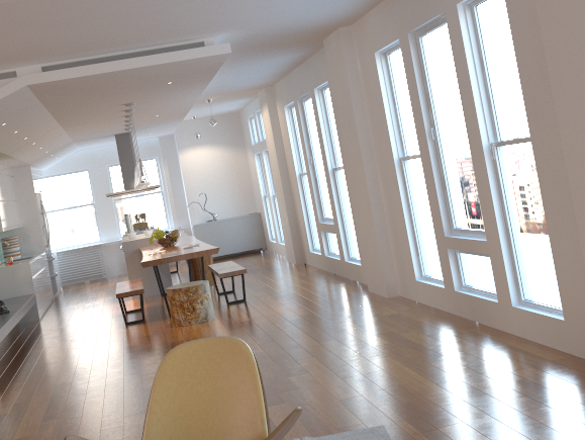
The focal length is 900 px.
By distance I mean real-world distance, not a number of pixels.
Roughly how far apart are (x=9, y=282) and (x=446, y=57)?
25.2 feet

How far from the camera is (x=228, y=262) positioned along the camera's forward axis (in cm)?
1156

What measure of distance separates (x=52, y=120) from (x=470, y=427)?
7.54 metres

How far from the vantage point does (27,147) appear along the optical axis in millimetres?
11913

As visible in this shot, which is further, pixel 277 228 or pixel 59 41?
pixel 277 228

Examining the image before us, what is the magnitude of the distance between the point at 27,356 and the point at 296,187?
5.13 meters

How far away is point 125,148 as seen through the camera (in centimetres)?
1483

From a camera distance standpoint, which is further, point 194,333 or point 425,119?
point 194,333

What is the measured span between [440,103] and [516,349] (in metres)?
2.11

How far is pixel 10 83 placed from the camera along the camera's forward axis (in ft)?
24.6

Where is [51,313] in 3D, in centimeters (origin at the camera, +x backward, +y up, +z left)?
(-1289, -134, 349)

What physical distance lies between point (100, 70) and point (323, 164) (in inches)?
160

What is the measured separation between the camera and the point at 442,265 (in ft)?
24.8

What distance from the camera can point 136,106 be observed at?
10971 mm

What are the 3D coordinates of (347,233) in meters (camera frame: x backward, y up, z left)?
(-10.92, -0.15, -0.66)

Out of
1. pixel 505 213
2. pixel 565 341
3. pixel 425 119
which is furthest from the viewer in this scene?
pixel 425 119

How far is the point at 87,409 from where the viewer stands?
20.8 ft

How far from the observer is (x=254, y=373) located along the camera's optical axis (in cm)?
380

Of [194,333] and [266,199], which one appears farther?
[266,199]

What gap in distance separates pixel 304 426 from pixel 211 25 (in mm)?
3678

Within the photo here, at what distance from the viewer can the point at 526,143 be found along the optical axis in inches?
227

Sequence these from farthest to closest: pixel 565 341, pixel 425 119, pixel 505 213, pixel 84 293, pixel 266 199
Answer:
pixel 266 199 > pixel 84 293 > pixel 425 119 > pixel 505 213 > pixel 565 341

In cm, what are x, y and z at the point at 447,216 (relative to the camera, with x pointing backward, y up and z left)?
(-737, 3, -125)
